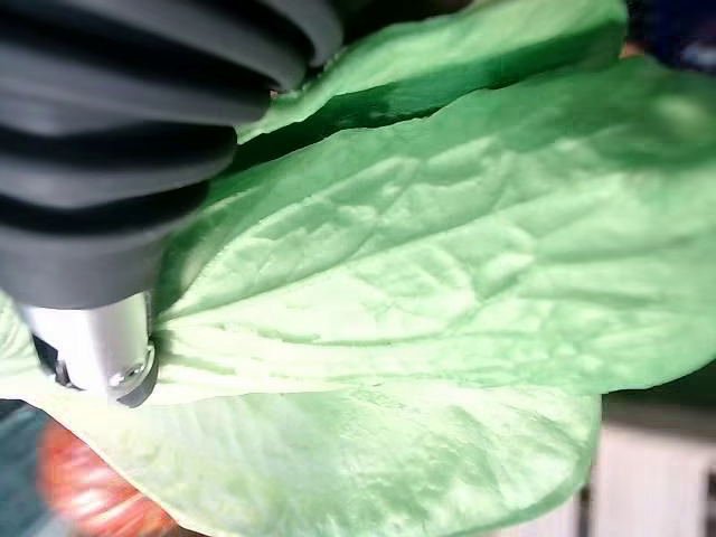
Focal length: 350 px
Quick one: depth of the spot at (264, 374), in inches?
About 4.0 inches

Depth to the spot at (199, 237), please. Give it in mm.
About 93 millimeters

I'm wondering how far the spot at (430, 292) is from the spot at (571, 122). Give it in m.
About 0.042 meters

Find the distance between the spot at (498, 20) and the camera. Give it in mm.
About 70 millimeters

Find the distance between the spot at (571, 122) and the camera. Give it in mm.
About 67 millimeters

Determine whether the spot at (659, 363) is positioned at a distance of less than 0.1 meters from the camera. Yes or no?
Yes

